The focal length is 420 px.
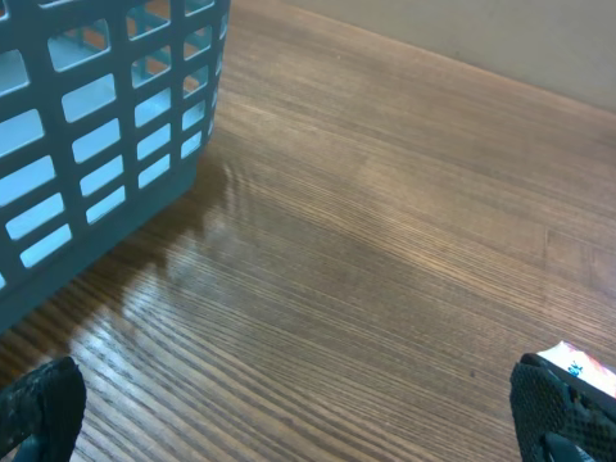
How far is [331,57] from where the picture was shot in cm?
49.7

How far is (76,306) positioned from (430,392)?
210 mm

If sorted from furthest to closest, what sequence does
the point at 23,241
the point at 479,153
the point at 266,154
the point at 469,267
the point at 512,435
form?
the point at 479,153 → the point at 266,154 → the point at 469,267 → the point at 512,435 → the point at 23,241

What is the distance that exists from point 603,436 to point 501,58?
0.565 meters

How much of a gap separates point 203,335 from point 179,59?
150mm

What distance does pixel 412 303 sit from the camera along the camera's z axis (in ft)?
0.908

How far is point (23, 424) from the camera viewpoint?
74mm

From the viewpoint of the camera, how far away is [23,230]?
0.597 ft

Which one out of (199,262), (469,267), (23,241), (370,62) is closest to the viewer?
(23,241)

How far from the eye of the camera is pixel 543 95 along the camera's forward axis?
517 millimetres

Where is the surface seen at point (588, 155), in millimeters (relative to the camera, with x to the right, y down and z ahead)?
(294, -79, 439)

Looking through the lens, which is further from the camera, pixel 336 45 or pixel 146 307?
pixel 336 45

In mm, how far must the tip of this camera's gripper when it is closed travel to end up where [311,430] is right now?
137

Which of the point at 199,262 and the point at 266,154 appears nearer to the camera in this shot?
the point at 199,262

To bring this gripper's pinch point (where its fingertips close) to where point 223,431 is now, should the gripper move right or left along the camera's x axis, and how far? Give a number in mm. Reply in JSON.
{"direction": "left", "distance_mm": 39}

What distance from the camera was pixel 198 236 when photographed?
0.937ft

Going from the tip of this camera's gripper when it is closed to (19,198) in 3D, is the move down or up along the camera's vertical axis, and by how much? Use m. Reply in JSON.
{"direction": "up", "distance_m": 0.047}

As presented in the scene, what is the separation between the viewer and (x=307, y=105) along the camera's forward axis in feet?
1.370

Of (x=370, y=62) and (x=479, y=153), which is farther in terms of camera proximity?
(x=370, y=62)

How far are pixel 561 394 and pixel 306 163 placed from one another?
0.976 ft

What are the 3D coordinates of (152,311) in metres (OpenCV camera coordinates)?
(-0.092, 0.047, 0.243)

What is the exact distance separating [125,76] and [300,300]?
6.28 inches

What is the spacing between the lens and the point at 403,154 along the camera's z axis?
389 millimetres

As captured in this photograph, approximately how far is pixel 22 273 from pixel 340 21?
0.524 meters

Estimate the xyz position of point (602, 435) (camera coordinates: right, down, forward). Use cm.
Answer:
(4.6, 3.2, 6.5)

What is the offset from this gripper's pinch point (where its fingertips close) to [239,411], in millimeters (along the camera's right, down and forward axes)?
(-33, 59, 119)

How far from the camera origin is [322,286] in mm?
275
